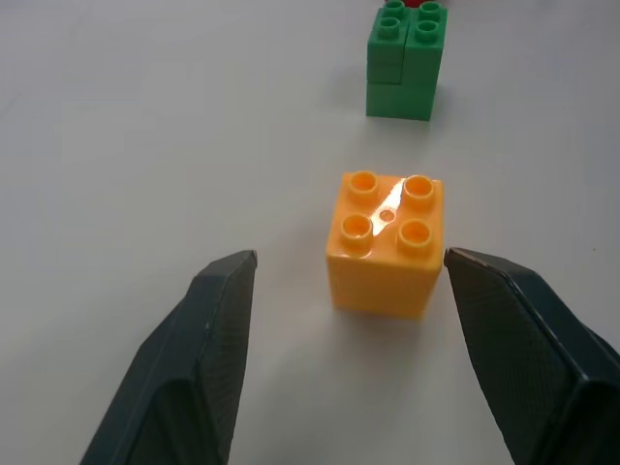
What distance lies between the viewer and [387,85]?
0.170m

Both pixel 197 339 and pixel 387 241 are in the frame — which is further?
pixel 387 241

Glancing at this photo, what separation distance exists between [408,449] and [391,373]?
0.021 m

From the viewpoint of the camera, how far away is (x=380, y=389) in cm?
10.9

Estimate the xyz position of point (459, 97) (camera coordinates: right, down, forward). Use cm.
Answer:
(7.2, -6.6, 18.4)

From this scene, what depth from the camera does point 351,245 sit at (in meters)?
0.099

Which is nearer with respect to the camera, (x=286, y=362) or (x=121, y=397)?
(x=121, y=397)

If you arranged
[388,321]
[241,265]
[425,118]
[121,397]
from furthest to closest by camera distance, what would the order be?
[425,118] > [388,321] > [241,265] > [121,397]

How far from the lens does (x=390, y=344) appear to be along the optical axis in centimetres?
11.8

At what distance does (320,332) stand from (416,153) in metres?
0.092

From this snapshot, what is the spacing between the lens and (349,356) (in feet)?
0.383

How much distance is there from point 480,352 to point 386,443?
0.038 m

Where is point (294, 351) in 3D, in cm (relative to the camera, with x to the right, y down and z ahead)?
(-0.5, 3.7, 11.9)

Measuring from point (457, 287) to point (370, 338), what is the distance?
3.4 centimetres

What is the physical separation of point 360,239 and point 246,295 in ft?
0.104

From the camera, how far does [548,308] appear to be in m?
0.065

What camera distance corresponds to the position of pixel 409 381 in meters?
0.109

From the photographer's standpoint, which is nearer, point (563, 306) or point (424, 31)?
point (563, 306)

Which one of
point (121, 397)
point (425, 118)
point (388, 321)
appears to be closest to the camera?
point (121, 397)

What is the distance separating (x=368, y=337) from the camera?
12.0 centimetres

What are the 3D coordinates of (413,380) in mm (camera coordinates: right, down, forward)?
(30, 42, 109)

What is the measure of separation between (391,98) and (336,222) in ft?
0.302

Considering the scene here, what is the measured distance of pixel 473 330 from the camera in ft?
0.284
